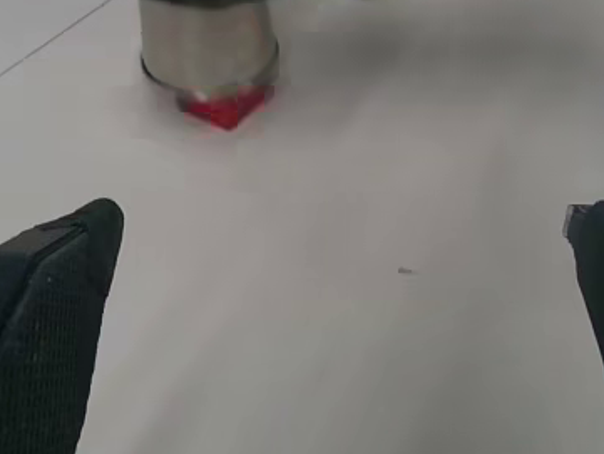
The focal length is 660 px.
Q1. How far into the scene is the small red block, counting from the camera? Give it in centimetres. Return JSON.
A1. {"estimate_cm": 28.3}

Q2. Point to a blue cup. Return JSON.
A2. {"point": null}

Q3. Can you see a silvery upside-down cup? Return JSON.
A3. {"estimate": true}

Q4. What's the straight distance from pixel [318, 337] over to pixel [39, 387]? Give it in centimetres. Return JSON.
A4. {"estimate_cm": 15.1}

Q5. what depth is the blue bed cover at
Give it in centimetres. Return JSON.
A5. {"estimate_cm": null}

